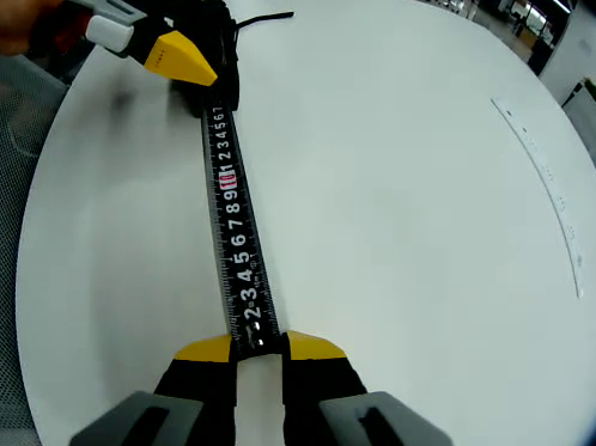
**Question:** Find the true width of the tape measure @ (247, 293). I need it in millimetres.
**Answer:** 23 millimetres.

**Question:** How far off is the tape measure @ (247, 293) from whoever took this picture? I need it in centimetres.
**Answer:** 11.9 centimetres.

